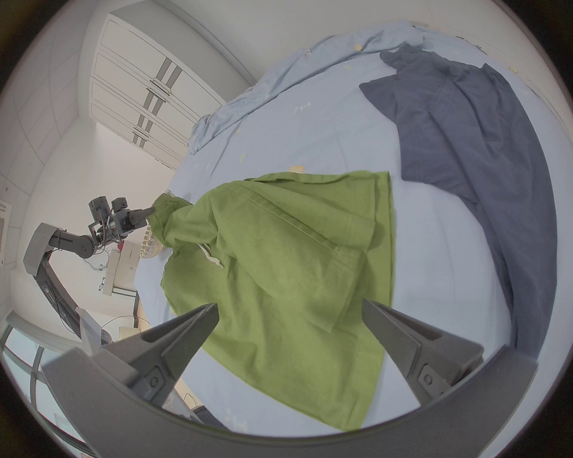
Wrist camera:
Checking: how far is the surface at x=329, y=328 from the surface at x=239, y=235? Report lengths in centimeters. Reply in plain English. From the surface at x=329, y=328 to the surface at x=239, y=235 it is 13.1 cm.
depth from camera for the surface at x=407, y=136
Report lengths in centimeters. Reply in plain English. The z-distance from the camera to the surface at x=407, y=136 is 14.6 cm.
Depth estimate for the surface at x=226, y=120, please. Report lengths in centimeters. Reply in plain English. The camera is separated from the surface at x=226, y=120 by 63.9 cm.
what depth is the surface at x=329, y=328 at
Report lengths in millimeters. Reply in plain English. From the viewpoint of this photo, the surface at x=329, y=328 is 114 mm away.
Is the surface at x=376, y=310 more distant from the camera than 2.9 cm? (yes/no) yes
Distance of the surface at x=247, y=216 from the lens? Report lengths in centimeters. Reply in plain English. From the viewpoint of this photo, the surface at x=247, y=216 is 17.5 cm away.
